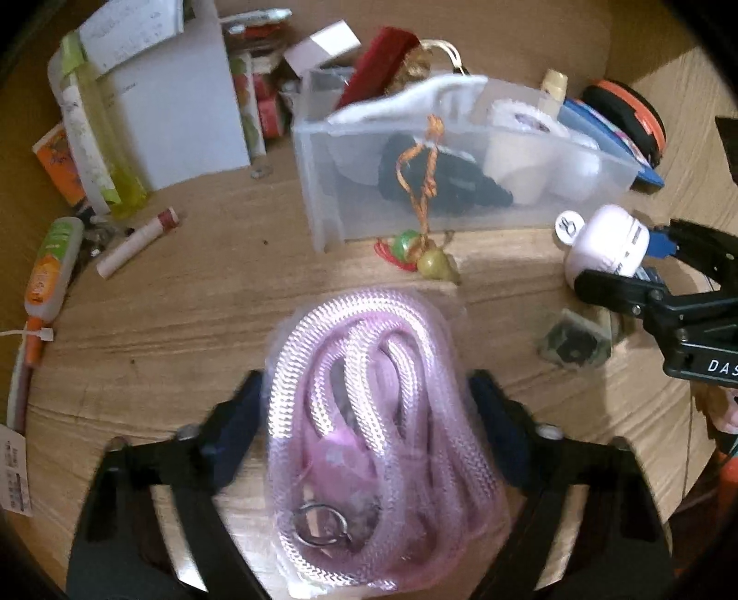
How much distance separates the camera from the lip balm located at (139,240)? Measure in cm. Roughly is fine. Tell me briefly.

It's roughly 16 cm from the lens.

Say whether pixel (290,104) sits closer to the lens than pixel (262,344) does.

No.

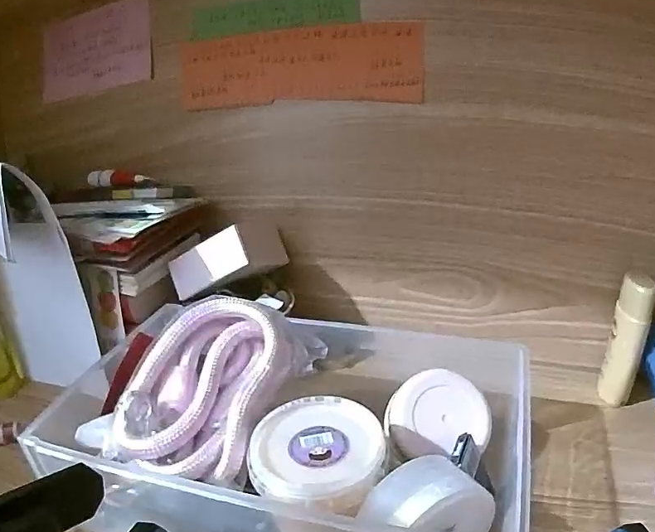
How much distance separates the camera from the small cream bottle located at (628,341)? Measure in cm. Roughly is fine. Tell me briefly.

It's roughly 31 cm from the lens.

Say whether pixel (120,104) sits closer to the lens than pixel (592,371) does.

No.

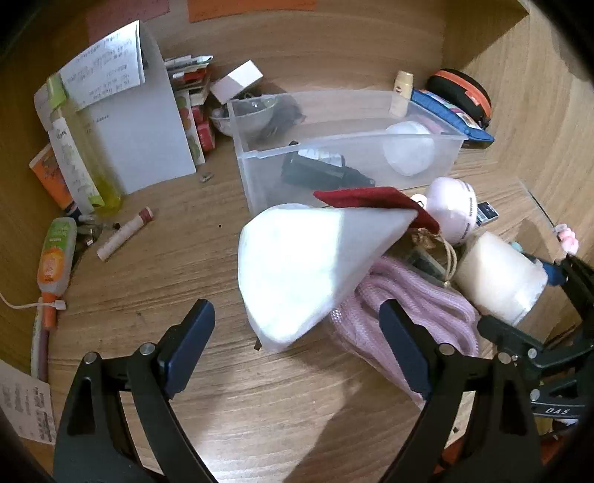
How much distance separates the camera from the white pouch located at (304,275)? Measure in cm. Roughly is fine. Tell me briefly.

It's roughly 11 cm from the lens.

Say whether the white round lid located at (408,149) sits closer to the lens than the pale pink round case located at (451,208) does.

No.

